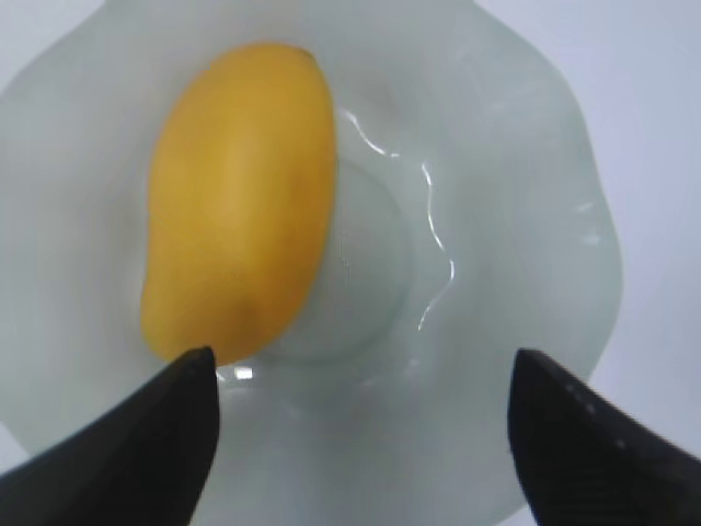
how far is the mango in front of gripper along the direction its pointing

Measured along the approach axis, the fingertips are short of the mango by 3 inches.

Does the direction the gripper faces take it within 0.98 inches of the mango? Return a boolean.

false

